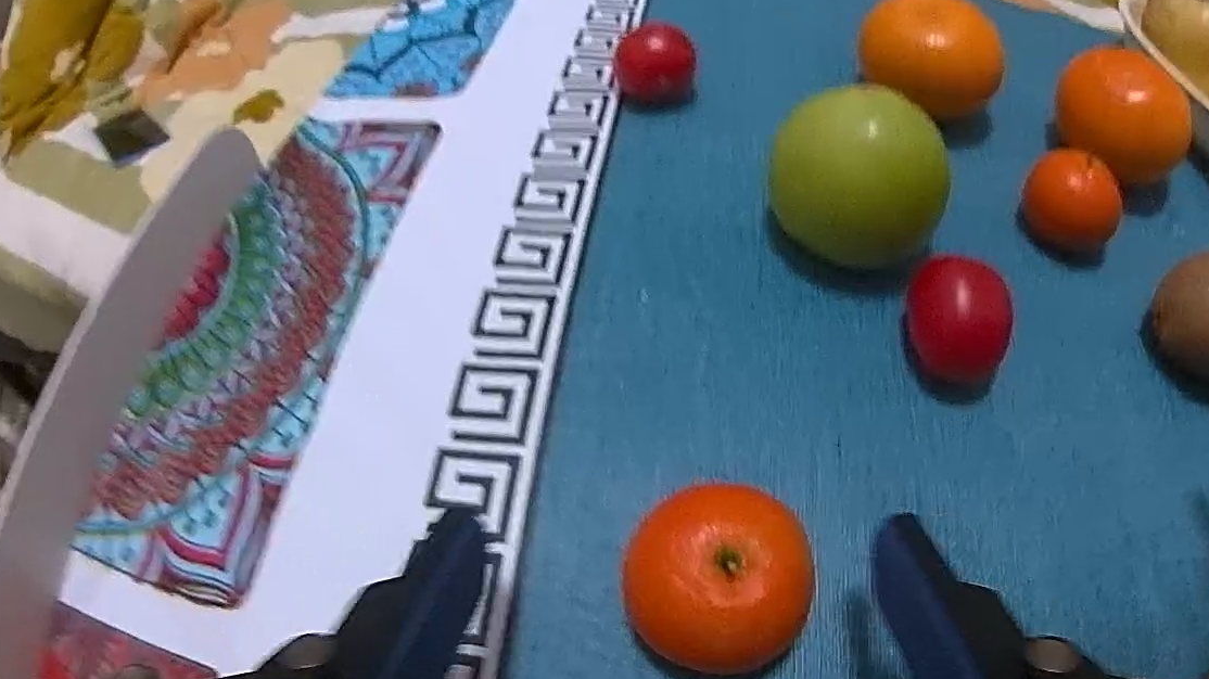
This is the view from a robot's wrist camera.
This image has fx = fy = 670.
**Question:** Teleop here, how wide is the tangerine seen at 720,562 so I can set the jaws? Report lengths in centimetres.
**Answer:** 4 cm or so.

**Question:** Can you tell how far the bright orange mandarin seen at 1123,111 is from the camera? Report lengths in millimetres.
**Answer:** Looks like 200 mm.

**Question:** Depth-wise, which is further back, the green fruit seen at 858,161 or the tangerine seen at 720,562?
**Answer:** the green fruit

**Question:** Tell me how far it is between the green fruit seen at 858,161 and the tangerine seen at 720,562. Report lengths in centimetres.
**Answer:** About 11 cm, straight-line.

